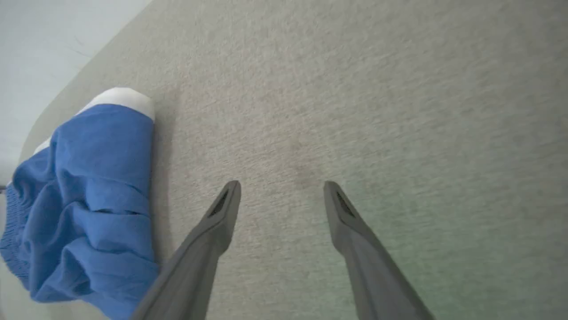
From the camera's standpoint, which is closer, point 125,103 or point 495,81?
point 495,81

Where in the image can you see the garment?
[88,190]

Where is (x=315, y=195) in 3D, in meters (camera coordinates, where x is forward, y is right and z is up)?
(0.118, 0.018, -0.019)

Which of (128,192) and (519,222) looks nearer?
(519,222)

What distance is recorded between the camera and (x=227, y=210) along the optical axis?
85 mm

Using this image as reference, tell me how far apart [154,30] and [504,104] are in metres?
0.32

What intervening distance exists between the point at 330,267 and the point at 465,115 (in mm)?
94

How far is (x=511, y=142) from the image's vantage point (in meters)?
0.09

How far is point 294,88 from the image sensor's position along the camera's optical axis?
135 millimetres

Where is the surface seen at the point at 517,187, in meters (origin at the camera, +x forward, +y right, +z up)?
(0.083, 0.093, -0.011)

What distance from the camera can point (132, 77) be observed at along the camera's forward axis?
0.775 ft

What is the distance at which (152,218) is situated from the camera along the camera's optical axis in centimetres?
17.4

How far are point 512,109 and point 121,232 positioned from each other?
21.7 centimetres

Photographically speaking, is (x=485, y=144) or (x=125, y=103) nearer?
(x=485, y=144)

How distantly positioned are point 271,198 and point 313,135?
0.04m

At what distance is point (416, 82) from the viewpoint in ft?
0.35

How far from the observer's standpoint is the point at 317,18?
0.14 meters

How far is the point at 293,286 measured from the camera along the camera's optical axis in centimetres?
11.7
